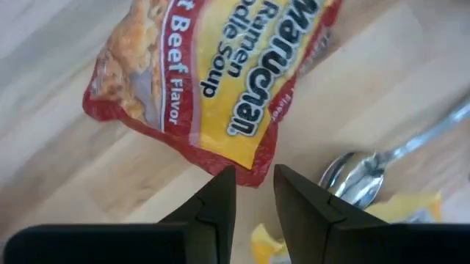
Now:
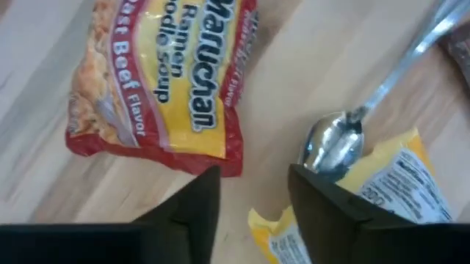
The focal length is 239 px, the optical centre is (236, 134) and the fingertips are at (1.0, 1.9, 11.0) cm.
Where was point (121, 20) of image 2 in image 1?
out of view
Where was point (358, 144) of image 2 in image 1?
[376, 189]
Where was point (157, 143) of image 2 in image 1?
[185, 135]
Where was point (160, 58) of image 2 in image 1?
[221, 50]
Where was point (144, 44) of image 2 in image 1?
[208, 29]
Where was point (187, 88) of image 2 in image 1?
[239, 90]
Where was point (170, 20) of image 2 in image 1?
[245, 12]
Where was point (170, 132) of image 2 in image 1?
[202, 127]
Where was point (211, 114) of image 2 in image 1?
[254, 123]
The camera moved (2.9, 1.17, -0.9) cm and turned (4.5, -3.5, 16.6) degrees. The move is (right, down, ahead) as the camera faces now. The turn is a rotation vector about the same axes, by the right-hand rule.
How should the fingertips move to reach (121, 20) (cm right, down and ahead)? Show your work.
In image 1: out of view, so can't triangulate
Depth ≈ 12.6 cm
Right of the camera = (x - centre x) * depth / focal length = (121 - 236) * 12.6 / 239 = -6.1 cm
Down from the camera = (y - centre y) * depth / focal length = (20 - 134) * 12.6 / 239 = -6.0 cm
From the fingertips = (right, down, depth) - fingertips = (-6.1, -6.0, 12.6) - (1.0, 1.9, 11.0) = (-7.1, -7.9, 1.6) cm
Between the fingers? no
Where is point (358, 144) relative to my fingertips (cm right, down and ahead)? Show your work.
In image 1: (376, 189)
Lens distortion: small
Without the rotation = (376, 189) rotated by (-4.5, 3.5, -16.6) degrees = (412, 164)
Shift in x = 412 - 358 = 54 px
Pixels from centre = 412 - 236 = 176 px
Depth = (focal length * move right - pixels from centre * move ahead) / shift = (239 * 2.9 - 176 * (-0.9)) / 54 = (693.1 - (-158.4)) / 54 = 851.5 / 54 = 15.8 cm
Right of the camera = (x - centre x) * depth / focal length = (358 - 236) * 15.8 / 239 = 8.1 cm
Down from the camera = (y - centre y) * depth / focal length = (144 - 134) * 15.8 / 239 = 0.7 cm
From the fingertips = (right, down, depth) - fingertips = (8.1, 0.7, 15.8) - (1.0, 1.9, 11.0) = (7.1, -1.2, 4.8) cm
Between the fingers? no
